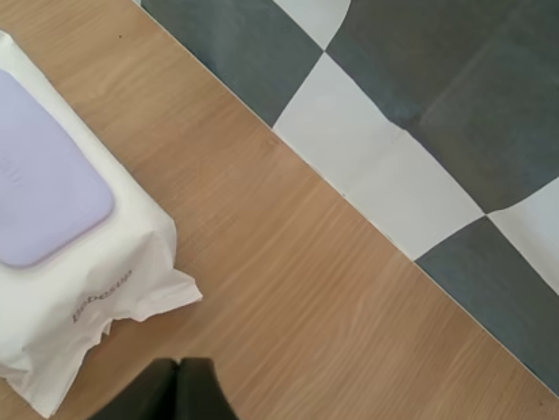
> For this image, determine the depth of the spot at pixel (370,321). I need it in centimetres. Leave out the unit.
38.6
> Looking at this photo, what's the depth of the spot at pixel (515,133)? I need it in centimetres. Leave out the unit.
28.8
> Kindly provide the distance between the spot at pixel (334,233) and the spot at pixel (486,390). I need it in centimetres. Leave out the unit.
16.2
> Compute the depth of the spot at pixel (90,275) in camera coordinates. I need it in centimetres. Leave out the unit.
25.6
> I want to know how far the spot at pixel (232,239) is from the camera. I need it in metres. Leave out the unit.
0.373
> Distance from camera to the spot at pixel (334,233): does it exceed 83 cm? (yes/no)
No.
